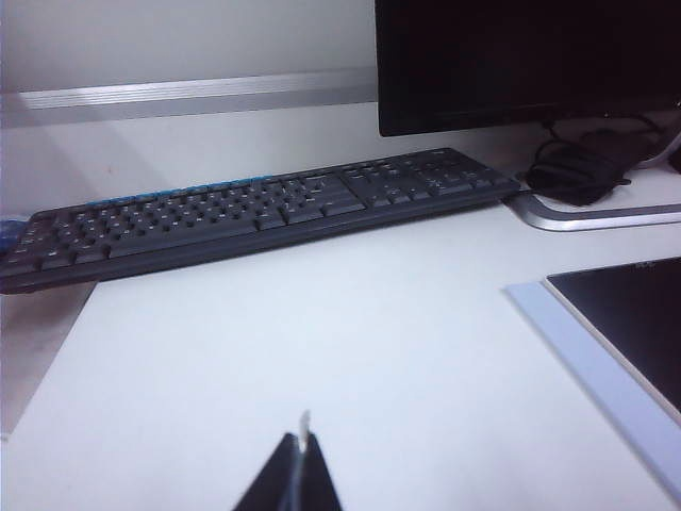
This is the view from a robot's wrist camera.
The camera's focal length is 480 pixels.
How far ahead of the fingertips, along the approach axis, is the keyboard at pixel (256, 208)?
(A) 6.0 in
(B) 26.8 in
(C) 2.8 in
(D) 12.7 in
D
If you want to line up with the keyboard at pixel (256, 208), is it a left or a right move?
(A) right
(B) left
B
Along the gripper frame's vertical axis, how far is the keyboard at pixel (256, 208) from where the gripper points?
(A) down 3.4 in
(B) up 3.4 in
A
